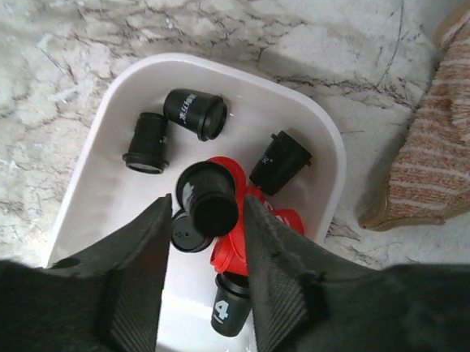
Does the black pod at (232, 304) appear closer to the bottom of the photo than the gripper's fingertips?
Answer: Yes
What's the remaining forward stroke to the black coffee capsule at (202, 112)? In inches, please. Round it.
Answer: 4 inches
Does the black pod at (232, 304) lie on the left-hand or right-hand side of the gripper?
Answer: Right
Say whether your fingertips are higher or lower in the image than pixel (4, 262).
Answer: Higher
